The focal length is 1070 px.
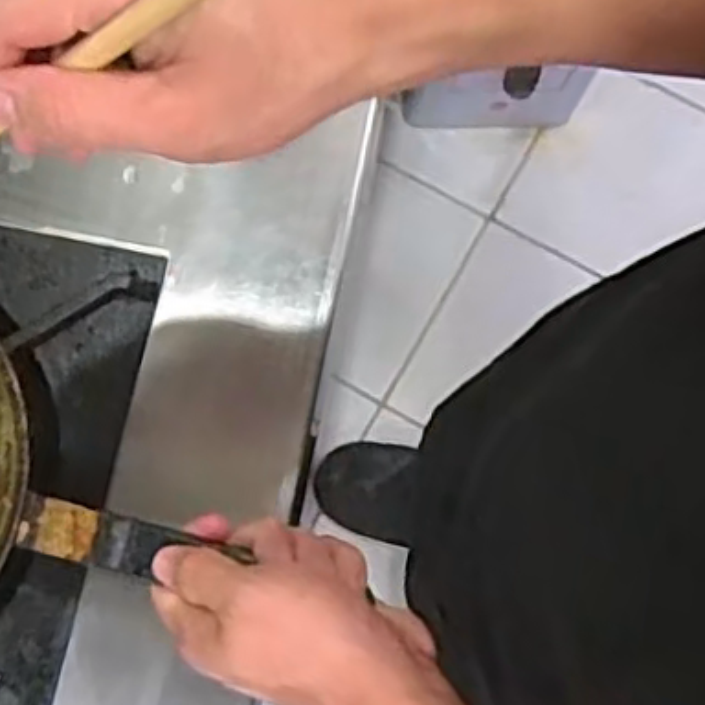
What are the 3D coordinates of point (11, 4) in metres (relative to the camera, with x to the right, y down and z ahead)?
(-0.092, -0.094, 0.275)

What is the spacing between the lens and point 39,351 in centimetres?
56.4

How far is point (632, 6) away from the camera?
333 mm

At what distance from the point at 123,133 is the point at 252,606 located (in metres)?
0.21

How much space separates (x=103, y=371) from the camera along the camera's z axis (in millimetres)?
565

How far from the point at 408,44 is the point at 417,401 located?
1141mm

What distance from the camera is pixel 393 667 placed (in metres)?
0.44

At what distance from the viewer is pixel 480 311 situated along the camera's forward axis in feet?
4.84

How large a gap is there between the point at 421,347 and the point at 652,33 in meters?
1.11

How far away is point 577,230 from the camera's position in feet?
4.85

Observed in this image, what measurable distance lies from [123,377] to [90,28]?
30.7 cm

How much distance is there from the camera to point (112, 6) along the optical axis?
0.28 meters

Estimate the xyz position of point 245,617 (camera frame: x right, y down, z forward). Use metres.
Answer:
(-0.044, 0.105, 0.431)

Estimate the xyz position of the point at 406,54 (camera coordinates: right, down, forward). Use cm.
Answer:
(1.6, -8.8, 31.3)

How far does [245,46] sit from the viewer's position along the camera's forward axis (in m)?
0.28

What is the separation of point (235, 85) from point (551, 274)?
1.23 metres

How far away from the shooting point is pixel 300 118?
0.31 m

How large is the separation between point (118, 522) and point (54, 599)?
0.260ft
